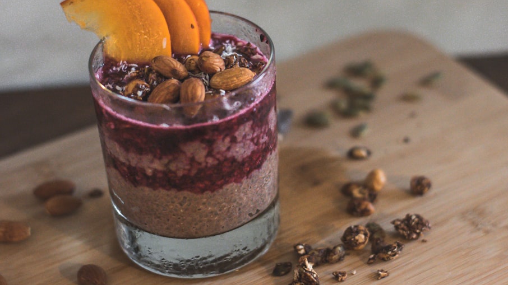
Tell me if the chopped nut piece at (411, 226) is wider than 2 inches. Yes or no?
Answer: No.
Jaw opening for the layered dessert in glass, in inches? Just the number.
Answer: 3.0
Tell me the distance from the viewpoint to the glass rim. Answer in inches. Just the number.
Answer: 15.7
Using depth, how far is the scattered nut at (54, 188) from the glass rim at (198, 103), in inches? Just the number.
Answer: 5.4
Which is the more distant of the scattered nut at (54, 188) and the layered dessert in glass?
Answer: scattered nut
